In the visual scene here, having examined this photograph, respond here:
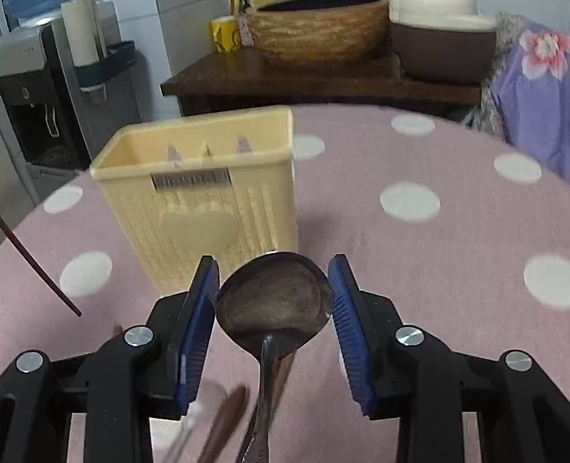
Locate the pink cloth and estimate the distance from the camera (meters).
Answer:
(455, 264), 0.332 meters

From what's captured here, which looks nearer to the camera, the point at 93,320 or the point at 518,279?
the point at 518,279

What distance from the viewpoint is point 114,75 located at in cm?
81.7

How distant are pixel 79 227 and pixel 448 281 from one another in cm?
44.1

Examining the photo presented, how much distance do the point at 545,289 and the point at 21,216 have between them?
4.392 ft

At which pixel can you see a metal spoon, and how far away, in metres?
(272, 308), 0.106 metres

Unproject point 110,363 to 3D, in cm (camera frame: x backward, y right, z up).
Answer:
(-7.0, -3.6, -2.9)

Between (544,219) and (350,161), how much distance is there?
26.6cm

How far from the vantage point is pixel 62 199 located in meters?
0.502

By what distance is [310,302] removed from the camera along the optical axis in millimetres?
112

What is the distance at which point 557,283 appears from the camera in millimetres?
286

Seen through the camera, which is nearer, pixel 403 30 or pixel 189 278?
pixel 189 278

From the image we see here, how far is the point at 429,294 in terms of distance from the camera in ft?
1.029

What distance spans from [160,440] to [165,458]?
0.053ft

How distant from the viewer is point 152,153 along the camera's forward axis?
0.291 m

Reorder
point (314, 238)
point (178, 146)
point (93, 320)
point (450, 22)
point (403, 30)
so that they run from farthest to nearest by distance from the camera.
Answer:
point (403, 30) → point (450, 22) → point (314, 238) → point (93, 320) → point (178, 146)

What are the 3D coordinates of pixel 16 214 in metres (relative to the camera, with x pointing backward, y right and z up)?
(-1.001, -0.879, 0.019)

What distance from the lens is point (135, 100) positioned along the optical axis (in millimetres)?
1038

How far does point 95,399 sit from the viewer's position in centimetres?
6.0
